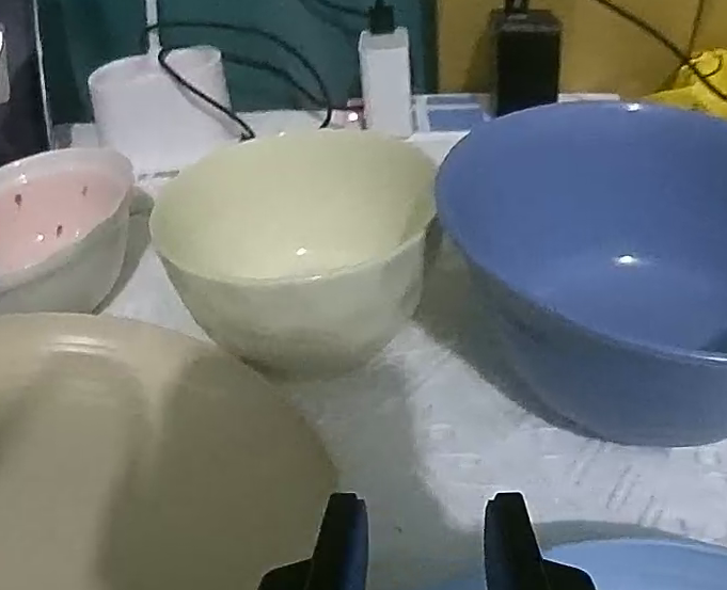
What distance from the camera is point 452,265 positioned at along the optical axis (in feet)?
1.035

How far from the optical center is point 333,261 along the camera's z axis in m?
0.317

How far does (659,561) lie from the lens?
158mm

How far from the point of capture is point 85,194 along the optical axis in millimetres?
334

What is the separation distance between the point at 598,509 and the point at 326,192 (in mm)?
183

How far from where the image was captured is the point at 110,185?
0.322m

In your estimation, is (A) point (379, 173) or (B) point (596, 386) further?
(A) point (379, 173)

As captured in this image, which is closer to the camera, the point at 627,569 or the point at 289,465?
the point at 627,569

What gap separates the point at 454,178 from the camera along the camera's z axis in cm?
22.1

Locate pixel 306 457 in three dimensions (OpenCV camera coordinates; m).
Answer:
(-0.020, 0.054, 0.217)

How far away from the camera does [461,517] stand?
207 millimetres

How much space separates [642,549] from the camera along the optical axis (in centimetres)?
15.9

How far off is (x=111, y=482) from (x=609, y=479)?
0.595ft

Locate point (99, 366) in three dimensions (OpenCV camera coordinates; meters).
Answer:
(-0.111, 0.028, 0.260)

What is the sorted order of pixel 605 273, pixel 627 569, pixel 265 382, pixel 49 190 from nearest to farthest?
pixel 627 569, pixel 265 382, pixel 605 273, pixel 49 190

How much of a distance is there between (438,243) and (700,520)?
136 millimetres

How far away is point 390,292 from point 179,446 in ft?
0.326

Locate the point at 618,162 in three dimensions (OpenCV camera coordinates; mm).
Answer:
(107, -58, 262)

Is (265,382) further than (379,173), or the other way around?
(379,173)

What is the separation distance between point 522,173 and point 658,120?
6.7 cm

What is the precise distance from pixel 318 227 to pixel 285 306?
0.100m

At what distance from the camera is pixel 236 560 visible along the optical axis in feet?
0.653

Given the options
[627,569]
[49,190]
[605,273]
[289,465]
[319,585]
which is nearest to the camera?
[319,585]
